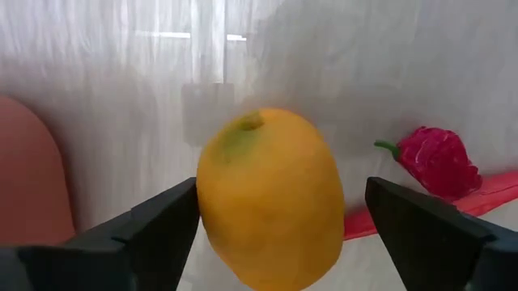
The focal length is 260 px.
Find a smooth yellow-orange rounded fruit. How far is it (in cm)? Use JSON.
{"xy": [271, 198], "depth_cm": 8.2}
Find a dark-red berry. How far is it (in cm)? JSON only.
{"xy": [438, 160], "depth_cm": 10.5}
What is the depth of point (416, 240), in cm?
7.8
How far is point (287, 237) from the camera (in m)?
0.085
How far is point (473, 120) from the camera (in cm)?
12.0
